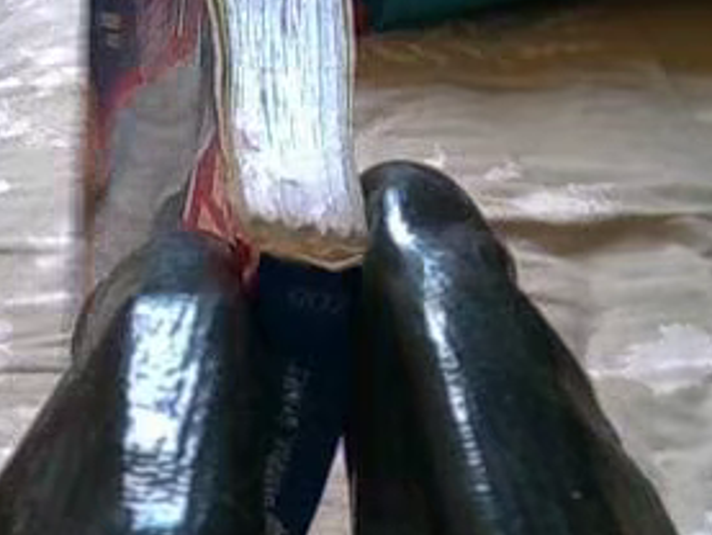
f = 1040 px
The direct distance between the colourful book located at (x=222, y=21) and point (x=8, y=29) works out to 0.896 m.
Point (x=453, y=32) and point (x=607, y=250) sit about 0.295 m from each other.
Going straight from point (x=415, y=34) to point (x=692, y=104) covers 0.233 m.
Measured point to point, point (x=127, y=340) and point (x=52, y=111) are 0.796 m apart.
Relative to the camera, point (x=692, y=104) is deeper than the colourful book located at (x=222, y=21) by 0.737 m.
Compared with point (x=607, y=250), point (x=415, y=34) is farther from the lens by 0.206 m.
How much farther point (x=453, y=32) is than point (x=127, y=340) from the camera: 0.841 m.
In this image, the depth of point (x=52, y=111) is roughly 0.819 m.
